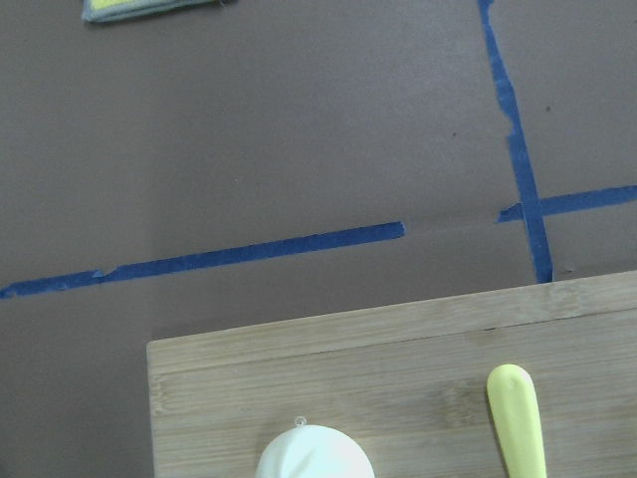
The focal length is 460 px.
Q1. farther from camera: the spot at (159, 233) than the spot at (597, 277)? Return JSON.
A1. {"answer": true}

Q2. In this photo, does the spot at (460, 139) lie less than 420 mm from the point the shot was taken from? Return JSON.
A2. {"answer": true}

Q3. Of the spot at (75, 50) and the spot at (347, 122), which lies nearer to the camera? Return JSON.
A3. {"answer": "spot at (347, 122)"}

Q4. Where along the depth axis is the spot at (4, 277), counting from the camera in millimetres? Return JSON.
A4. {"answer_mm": 315}

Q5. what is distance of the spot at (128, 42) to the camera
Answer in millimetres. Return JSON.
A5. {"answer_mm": 329}

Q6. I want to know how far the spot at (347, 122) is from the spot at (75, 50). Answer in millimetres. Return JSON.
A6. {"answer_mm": 211}

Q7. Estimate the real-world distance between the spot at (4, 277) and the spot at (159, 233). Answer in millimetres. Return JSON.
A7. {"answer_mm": 117}

